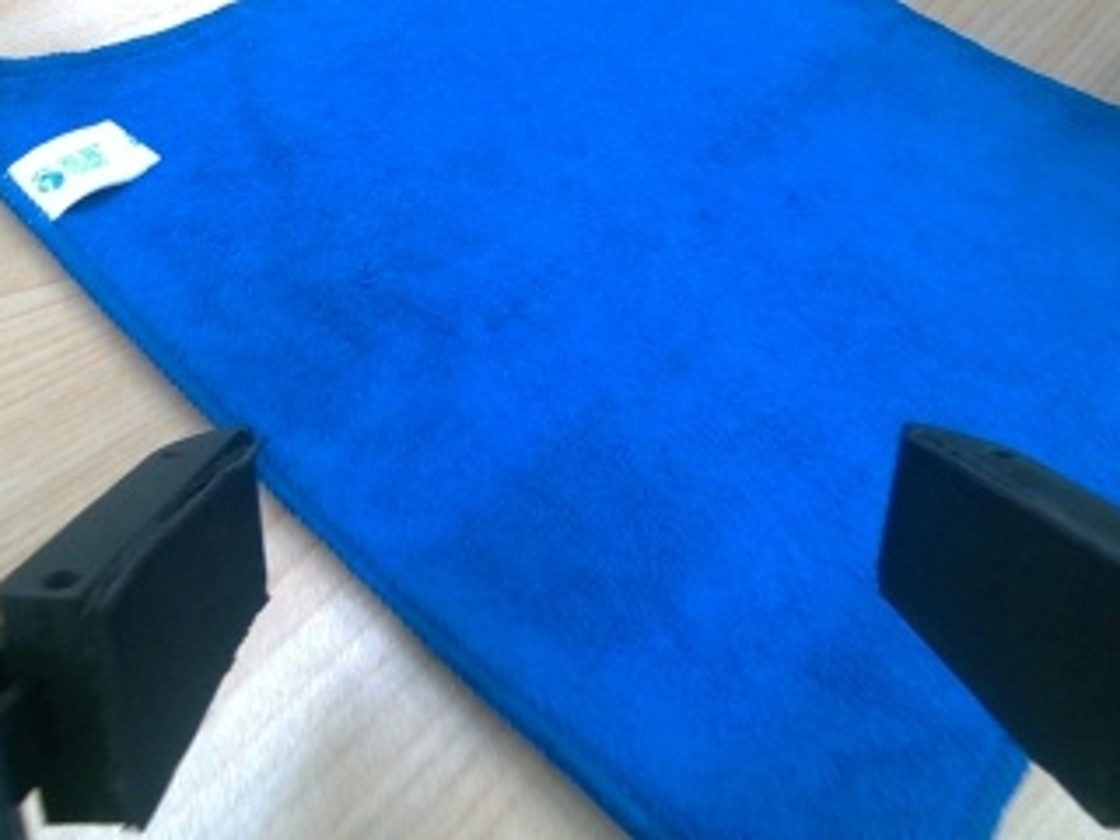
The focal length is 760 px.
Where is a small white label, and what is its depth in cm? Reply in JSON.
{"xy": [96, 159], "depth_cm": 20.8}
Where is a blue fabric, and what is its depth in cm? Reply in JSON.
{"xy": [575, 253], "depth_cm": 21.1}
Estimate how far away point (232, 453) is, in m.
0.091
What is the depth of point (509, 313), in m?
0.198
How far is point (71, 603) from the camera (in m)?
0.061
